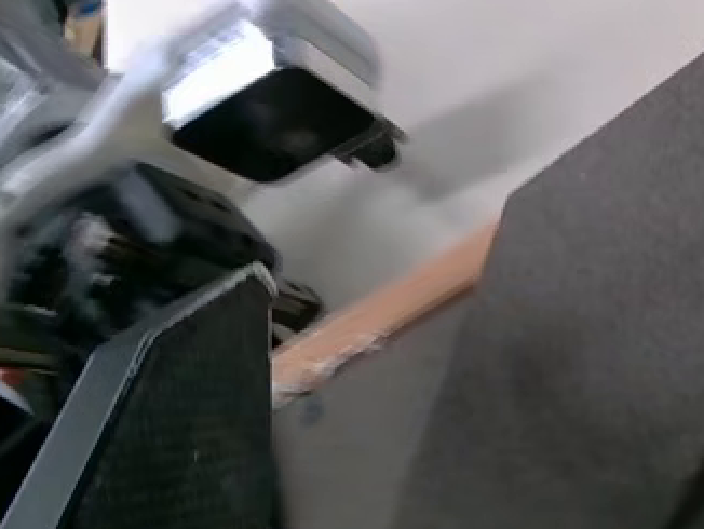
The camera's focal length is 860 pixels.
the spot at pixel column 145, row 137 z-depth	0.231m
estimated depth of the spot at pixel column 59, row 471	0.074m
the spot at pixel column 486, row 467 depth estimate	0.129m
